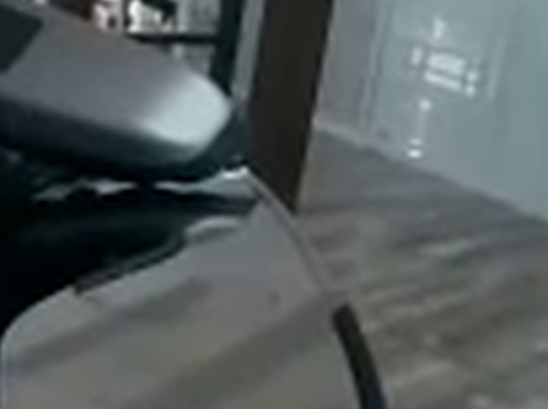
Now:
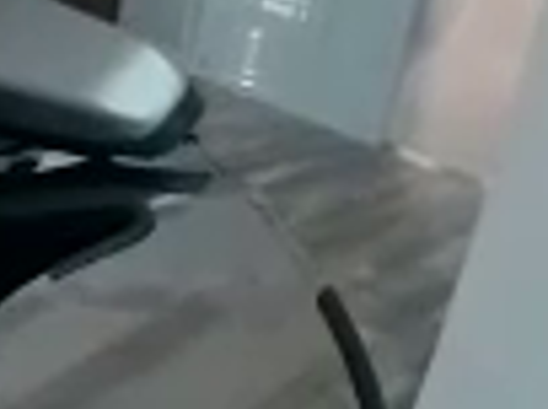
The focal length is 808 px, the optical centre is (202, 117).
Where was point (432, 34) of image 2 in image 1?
out of view
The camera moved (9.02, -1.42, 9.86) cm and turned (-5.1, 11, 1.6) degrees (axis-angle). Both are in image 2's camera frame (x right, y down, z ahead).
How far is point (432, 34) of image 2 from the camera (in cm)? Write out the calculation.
Match in image 1: out of view, so can't triangulate
Depth ≈ 305.6 cm
